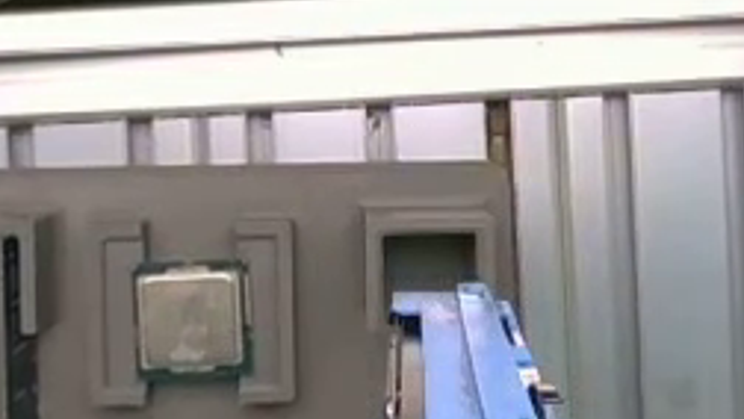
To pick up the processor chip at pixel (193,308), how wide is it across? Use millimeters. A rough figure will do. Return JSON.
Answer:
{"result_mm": 35}
